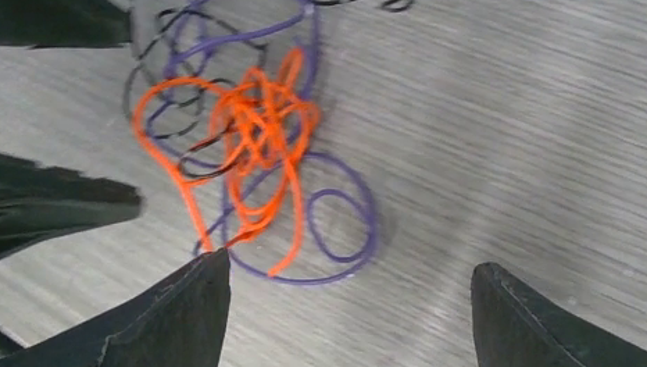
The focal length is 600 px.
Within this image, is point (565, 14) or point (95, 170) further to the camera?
point (95, 170)

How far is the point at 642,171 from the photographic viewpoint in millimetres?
176

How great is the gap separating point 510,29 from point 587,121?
38mm

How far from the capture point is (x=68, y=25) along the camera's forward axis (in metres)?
0.188

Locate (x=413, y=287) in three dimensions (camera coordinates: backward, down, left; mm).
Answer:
(-208, 36, -32)

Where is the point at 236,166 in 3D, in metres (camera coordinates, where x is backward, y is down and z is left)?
(-0.230, -0.006, 0.032)

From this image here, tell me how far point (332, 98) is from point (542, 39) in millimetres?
74

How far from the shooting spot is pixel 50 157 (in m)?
0.274

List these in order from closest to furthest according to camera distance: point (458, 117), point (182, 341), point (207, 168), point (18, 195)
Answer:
point (182, 341) → point (18, 195) → point (458, 117) → point (207, 168)

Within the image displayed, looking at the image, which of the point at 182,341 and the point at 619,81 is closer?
the point at 182,341

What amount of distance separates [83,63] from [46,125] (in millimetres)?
35

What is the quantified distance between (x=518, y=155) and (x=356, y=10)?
0.247ft

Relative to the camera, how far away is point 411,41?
0.203m

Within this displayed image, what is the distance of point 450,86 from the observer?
199mm

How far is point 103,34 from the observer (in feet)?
0.639

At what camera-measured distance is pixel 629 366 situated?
0.257ft

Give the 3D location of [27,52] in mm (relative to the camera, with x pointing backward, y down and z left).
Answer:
(-276, -58, 131)

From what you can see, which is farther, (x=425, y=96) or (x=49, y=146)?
(x=49, y=146)

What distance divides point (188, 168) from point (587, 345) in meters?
0.185

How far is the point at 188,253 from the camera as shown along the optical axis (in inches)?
9.69

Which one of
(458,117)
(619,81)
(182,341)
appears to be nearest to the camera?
(182,341)

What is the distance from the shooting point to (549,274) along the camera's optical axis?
0.189 meters

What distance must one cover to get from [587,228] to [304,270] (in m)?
0.101
